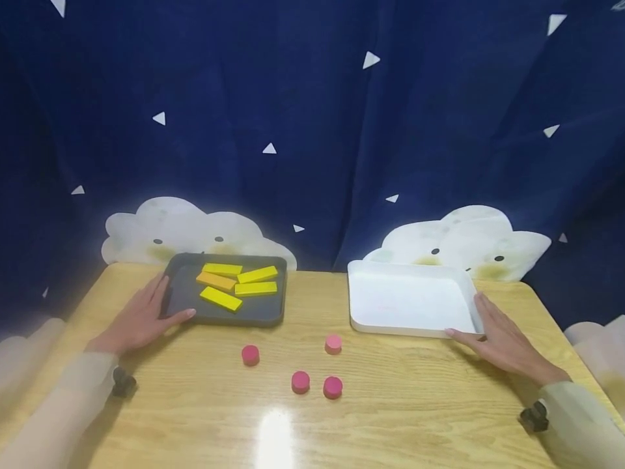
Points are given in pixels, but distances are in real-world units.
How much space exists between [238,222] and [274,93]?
29.1cm

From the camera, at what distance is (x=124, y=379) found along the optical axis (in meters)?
0.466

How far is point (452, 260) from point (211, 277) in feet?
1.768

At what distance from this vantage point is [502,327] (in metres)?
0.570

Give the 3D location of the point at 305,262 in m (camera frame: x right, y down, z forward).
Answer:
(-0.019, 0.073, 0.730)

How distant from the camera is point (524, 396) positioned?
534 mm

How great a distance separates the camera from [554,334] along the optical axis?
0.641 meters

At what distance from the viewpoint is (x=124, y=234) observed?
0.657 metres

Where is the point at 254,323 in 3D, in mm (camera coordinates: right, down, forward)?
(-117, 199, 622)

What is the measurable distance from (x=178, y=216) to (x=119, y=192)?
4.85 inches

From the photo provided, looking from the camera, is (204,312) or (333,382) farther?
(204,312)

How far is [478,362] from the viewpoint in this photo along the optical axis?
0.584m

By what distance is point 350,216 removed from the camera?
611 mm

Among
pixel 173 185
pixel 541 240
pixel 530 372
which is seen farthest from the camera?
pixel 541 240

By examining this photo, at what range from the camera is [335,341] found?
1.878 feet

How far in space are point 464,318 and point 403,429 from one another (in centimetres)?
28.1

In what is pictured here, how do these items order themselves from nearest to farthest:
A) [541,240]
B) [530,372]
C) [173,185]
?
[530,372] → [173,185] → [541,240]

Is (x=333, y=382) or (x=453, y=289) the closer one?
(x=333, y=382)

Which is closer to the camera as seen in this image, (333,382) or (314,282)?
(333,382)

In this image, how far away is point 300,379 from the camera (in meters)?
0.518

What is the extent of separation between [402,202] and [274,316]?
0.359 metres

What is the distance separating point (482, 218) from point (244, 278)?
51.2cm

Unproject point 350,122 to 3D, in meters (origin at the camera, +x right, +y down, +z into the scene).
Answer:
(0.058, -0.196, 0.492)
